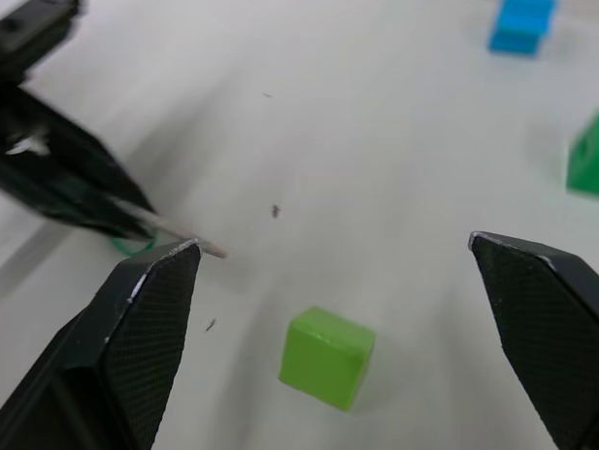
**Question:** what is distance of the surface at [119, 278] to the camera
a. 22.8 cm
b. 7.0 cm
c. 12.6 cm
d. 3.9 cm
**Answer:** b.

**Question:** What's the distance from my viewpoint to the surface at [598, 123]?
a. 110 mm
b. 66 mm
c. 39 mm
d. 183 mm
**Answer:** d.

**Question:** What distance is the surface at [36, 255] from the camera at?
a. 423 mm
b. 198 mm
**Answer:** b.

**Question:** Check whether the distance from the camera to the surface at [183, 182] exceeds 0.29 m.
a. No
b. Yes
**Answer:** a.

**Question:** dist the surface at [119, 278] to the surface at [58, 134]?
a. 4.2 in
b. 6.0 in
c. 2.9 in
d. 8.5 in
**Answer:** a.

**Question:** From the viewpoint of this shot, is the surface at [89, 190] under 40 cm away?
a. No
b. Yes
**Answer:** b.

